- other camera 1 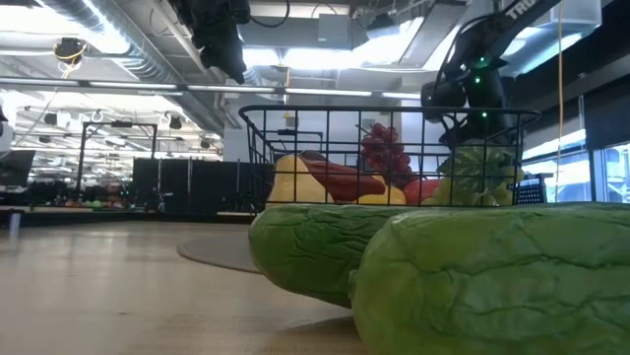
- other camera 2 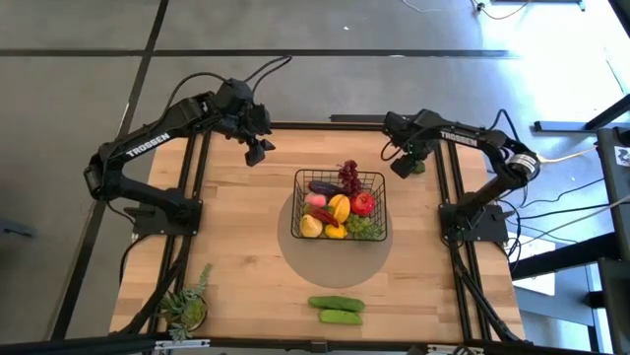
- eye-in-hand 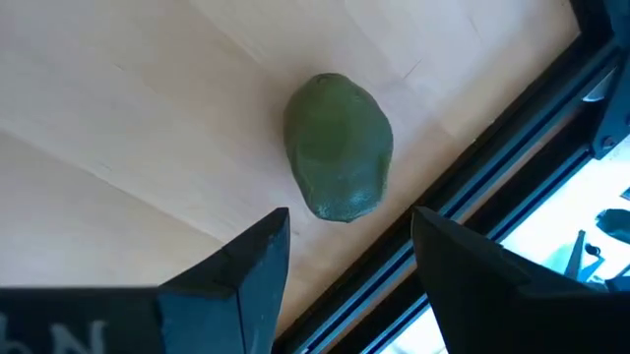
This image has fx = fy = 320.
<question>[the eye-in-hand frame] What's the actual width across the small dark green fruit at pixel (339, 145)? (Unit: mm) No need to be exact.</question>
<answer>48 millimeters.</answer>
